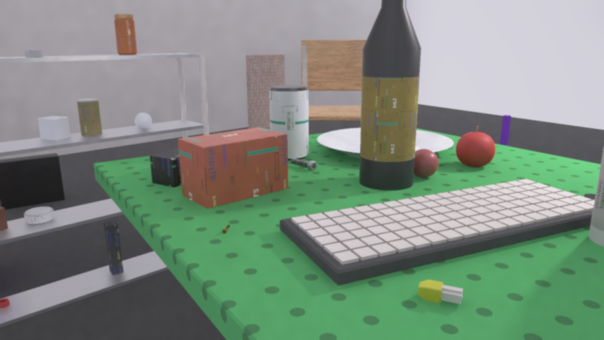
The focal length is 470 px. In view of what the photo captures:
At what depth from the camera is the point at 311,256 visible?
428 mm

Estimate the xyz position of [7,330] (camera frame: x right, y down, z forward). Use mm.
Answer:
(-894, 487, 1425)

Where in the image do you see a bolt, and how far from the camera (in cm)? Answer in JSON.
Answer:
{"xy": [304, 164], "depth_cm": 73.9}

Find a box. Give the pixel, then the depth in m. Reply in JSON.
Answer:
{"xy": [233, 166], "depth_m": 0.580}

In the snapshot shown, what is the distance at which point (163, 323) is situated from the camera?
4.771 ft

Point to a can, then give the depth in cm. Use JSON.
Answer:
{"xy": [291, 117], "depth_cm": 77.3}

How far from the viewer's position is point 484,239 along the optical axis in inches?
17.51

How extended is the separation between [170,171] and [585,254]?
0.499 meters

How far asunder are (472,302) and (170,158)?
44.0 cm

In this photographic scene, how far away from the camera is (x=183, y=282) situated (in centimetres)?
44.0

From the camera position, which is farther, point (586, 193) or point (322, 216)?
point (586, 193)

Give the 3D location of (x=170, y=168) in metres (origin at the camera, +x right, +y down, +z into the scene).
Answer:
(-0.181, -0.002, 0.646)

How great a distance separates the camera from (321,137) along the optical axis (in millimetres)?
876

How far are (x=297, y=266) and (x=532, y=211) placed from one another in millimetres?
269

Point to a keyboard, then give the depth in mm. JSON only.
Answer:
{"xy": [433, 227], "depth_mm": 463}

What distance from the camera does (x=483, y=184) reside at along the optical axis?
2.162ft

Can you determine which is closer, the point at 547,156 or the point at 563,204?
the point at 563,204

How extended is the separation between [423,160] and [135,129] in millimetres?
1303

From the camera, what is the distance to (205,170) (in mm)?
556

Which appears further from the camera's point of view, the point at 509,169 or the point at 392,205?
the point at 509,169

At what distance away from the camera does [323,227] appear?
465 millimetres
